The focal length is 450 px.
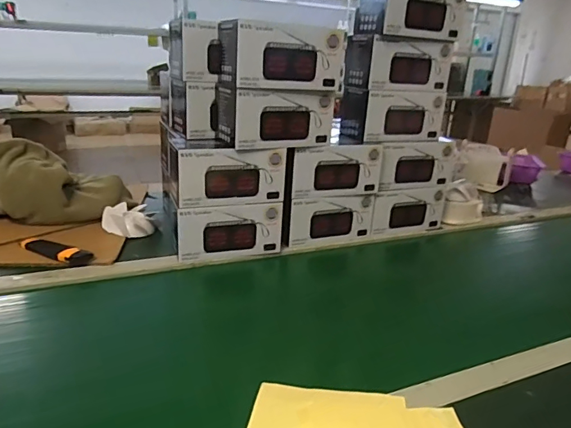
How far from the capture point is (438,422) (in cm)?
48.1

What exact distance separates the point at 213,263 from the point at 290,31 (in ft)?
1.426

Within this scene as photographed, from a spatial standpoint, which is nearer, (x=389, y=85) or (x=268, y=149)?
(x=268, y=149)

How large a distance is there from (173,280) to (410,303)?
2.094 feet

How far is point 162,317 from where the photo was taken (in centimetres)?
84.4

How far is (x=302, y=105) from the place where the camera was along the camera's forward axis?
0.810m

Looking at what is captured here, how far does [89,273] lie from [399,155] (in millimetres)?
651

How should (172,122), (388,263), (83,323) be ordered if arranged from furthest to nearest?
(388,263) → (172,122) → (83,323)

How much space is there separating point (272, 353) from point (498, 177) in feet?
3.366

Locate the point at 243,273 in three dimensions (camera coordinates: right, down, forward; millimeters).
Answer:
(-84, 117, 885)

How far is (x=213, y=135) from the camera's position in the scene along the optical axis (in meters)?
0.860

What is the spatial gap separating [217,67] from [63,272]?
45.0 cm

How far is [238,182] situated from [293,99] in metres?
0.178

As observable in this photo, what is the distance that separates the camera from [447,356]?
1.254 m

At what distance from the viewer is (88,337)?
80.9 cm

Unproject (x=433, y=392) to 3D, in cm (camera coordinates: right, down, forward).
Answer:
(17.2, 20.7, 52.1)

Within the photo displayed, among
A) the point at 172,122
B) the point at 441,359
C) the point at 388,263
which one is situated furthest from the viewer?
the point at 441,359

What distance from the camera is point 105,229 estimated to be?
2.939 ft

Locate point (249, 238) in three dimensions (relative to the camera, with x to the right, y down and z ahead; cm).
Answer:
(-6.9, 4.7, 85.3)

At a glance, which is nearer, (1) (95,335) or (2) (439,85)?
(1) (95,335)

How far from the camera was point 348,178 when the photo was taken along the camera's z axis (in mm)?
911

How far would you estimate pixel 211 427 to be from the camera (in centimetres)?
90.4

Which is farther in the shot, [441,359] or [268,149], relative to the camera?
[441,359]
